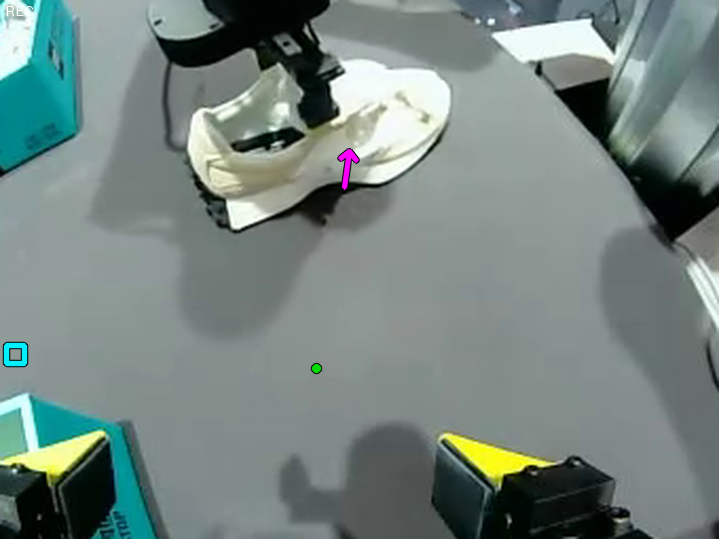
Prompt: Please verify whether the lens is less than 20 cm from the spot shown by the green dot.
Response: no

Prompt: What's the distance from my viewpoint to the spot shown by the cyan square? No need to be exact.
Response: 36 cm

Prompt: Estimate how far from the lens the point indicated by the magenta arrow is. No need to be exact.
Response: 41 cm

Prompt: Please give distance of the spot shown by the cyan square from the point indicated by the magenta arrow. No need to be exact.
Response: 41 cm

